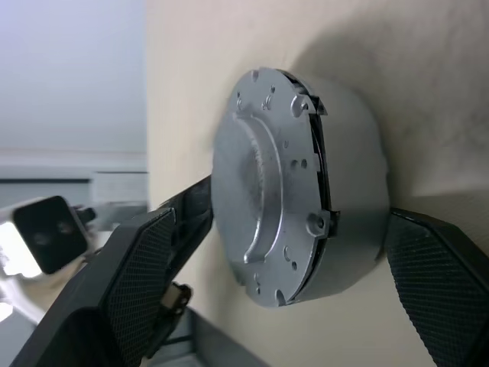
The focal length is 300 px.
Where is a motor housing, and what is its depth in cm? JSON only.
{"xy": [347, 191], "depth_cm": 8.0}
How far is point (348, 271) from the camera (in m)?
0.09
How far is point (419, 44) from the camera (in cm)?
9.6
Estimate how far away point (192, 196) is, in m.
0.16
